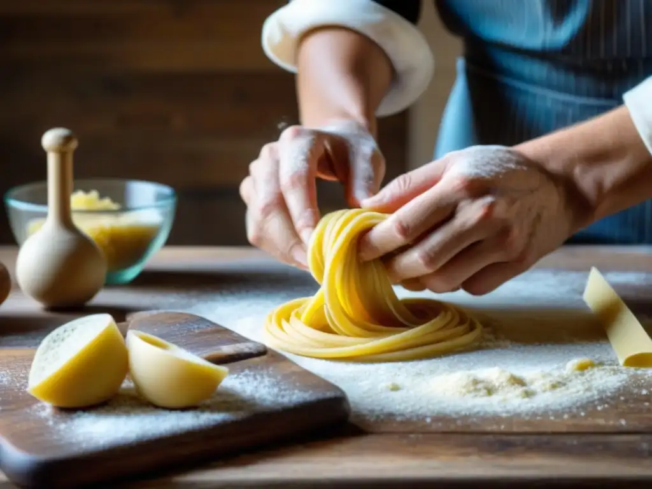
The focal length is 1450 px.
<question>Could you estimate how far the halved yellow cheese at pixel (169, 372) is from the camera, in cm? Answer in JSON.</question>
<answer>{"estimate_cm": 95}</answer>
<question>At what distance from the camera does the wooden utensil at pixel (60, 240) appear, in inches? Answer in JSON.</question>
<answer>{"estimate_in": 48}</answer>
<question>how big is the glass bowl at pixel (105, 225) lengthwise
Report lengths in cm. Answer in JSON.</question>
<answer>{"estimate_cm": 15}</answer>
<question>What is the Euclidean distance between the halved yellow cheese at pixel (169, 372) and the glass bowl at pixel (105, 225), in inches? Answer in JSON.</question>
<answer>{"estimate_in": 14}</answer>
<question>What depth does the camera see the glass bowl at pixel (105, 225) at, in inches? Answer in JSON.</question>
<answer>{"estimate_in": 51}</answer>
